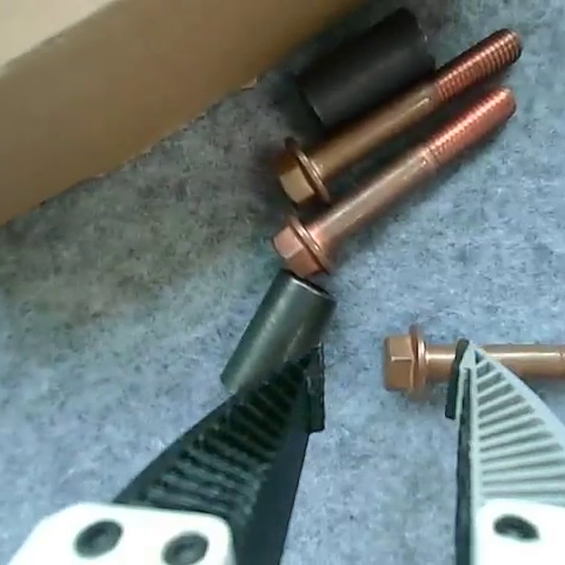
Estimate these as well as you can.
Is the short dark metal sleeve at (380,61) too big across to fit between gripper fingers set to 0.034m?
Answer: No.
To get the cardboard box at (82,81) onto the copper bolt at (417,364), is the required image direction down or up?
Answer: Down.
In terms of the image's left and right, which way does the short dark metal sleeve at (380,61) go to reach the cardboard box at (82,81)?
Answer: Left.
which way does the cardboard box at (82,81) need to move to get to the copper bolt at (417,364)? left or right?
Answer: Right.
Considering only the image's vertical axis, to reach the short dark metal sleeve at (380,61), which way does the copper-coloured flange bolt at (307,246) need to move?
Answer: Up.
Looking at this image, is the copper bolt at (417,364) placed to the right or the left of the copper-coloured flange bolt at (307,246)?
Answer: Right.
